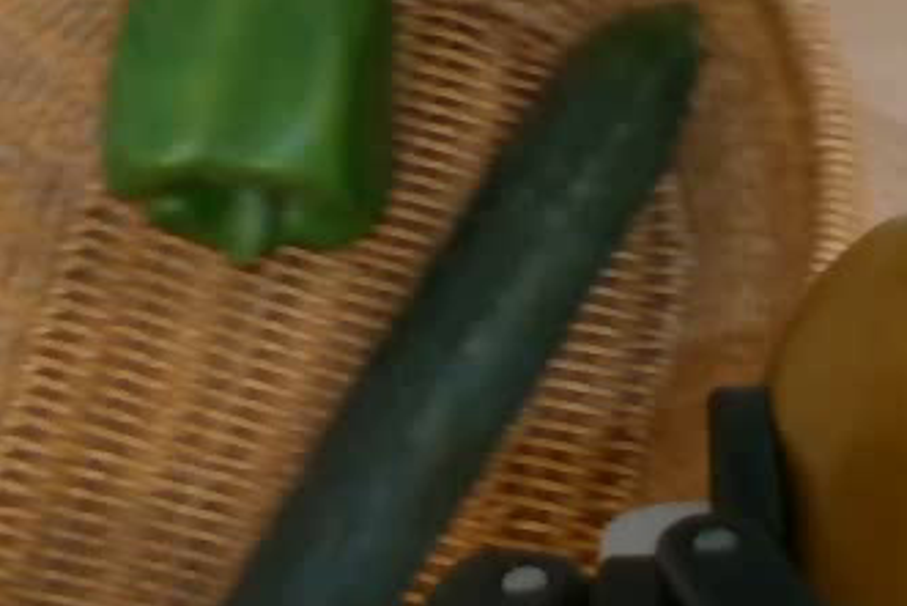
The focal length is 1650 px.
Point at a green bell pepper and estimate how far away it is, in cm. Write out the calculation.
Location: (250, 86)
Endpoints: (110, 80), (390, 80)
Size in pixels = 390 - 110 = 280 px
True size ~ 6.5 cm
Distance = focal length * true size / size in pixels = 1650 * 6.5 / 280 = 38.3 cm
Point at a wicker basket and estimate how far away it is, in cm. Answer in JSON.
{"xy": [47, 409], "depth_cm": 44.1}
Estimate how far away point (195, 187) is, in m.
0.394
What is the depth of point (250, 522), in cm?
42.6
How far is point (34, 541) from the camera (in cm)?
43.3
